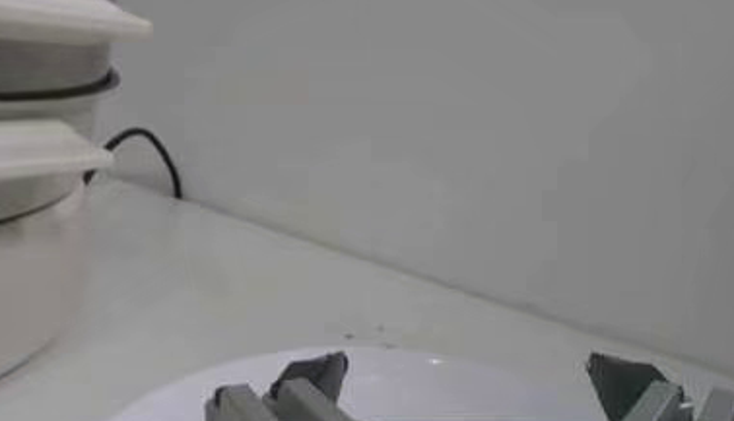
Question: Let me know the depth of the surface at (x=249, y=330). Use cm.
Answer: Roughly 43.8 centimeters.

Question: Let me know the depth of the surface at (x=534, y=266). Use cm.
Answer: Roughly 54.8 centimeters.

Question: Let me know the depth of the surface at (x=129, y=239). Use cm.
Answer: Roughly 54.4 centimeters.

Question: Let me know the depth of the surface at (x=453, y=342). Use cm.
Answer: Roughly 47.5 centimeters.

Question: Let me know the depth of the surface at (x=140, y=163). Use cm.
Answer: Roughly 67.6 centimeters.

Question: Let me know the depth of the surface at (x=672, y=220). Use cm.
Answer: Roughly 49.5 centimeters.

